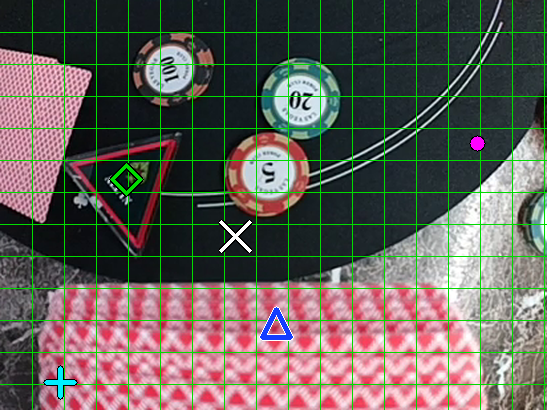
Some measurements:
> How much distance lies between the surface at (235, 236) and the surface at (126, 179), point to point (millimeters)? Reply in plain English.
Just about 65 mm.
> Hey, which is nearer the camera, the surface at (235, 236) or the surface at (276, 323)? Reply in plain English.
The surface at (276, 323) is the nearer one.
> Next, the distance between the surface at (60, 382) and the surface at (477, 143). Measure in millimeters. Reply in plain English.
Approximately 234 mm.
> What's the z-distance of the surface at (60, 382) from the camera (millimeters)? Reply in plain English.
Somewhere near 55 mm.
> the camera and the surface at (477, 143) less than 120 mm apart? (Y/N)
N
